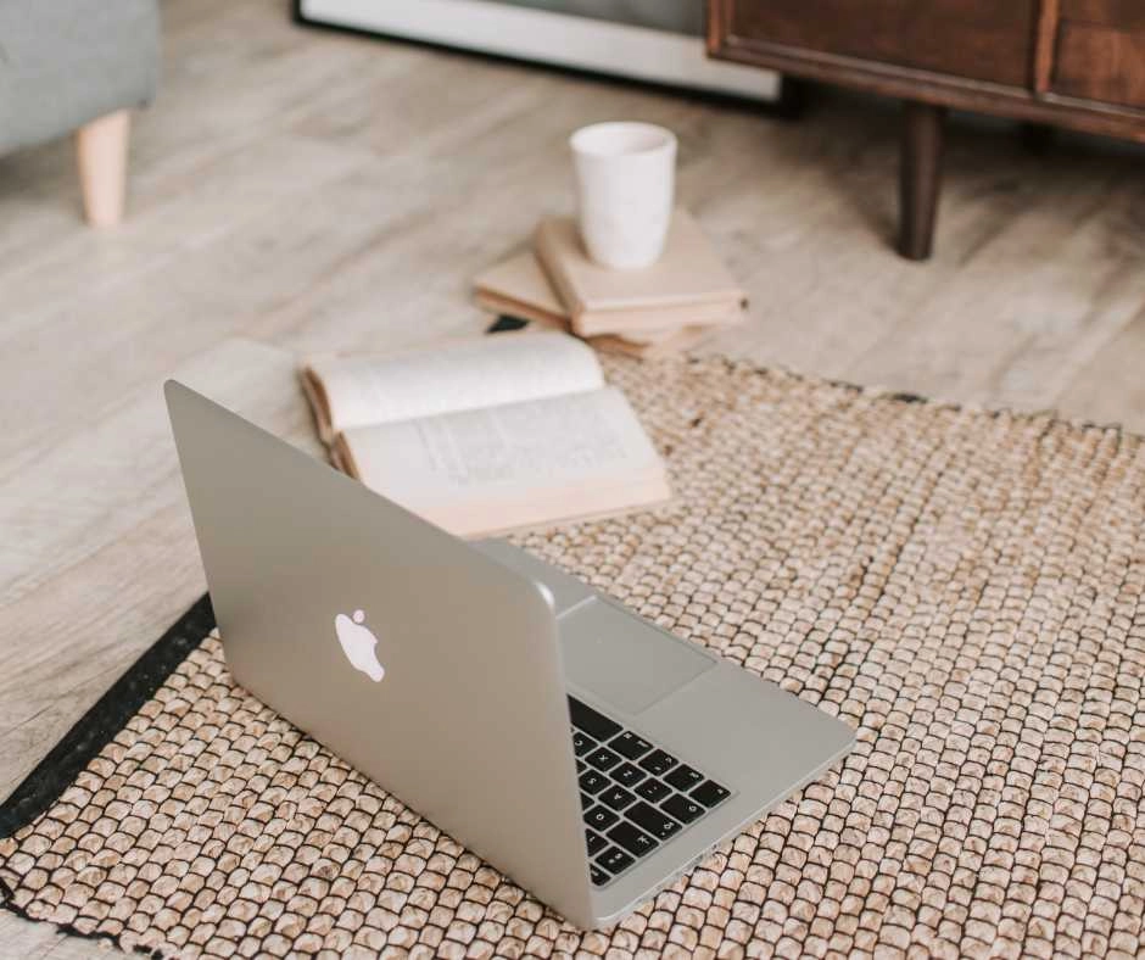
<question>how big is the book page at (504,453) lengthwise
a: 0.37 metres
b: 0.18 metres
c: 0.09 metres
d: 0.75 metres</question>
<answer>b</answer>
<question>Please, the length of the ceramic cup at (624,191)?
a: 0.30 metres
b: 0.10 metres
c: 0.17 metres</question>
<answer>b</answer>
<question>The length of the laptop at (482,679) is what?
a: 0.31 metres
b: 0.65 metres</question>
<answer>a</answer>
